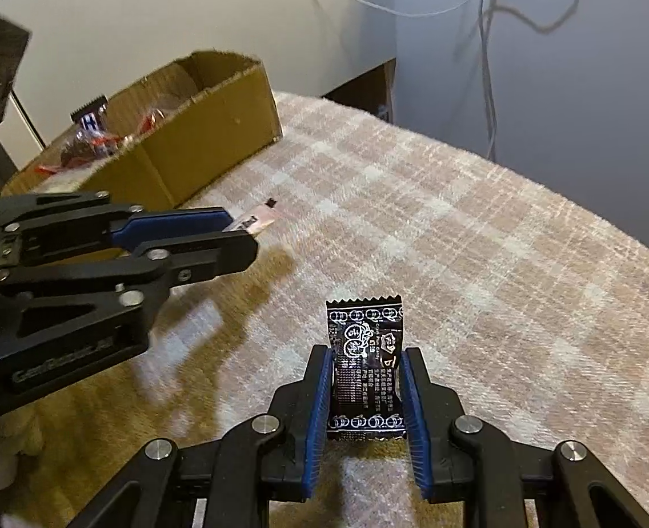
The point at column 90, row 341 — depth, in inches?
Close to 3.1 inches.
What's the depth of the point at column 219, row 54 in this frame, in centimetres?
Looks like 26.8 centimetres.
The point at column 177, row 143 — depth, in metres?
It's 0.204 metres away.
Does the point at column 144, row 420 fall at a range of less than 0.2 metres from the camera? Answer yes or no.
Yes.
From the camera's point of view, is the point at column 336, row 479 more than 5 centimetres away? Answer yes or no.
Yes.
